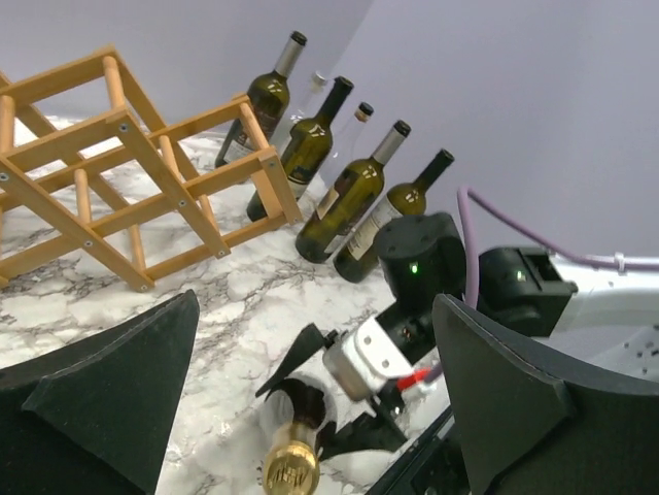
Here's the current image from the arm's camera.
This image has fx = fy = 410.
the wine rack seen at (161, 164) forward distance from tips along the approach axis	22.7cm
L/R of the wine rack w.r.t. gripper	left
